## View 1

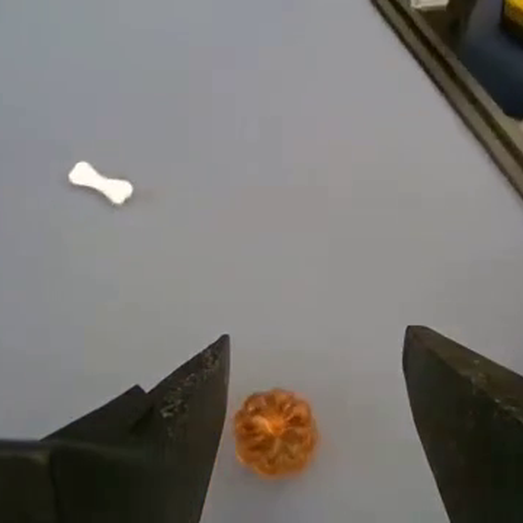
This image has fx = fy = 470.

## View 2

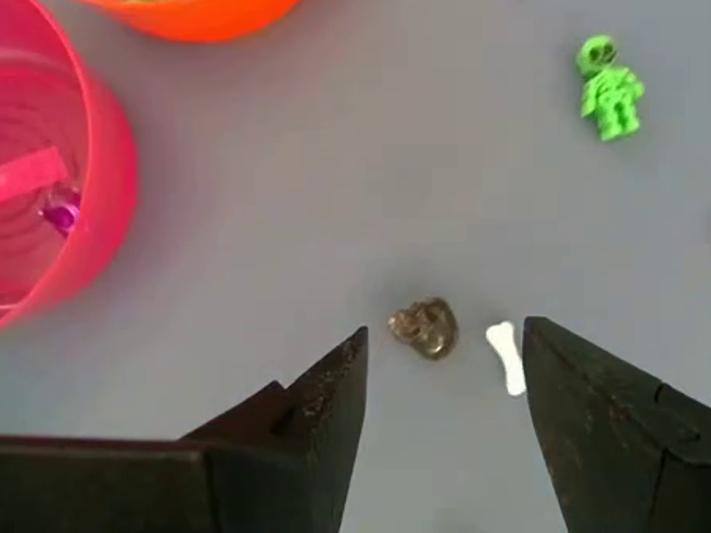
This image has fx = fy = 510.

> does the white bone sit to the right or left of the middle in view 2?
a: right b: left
a
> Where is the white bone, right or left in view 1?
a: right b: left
b
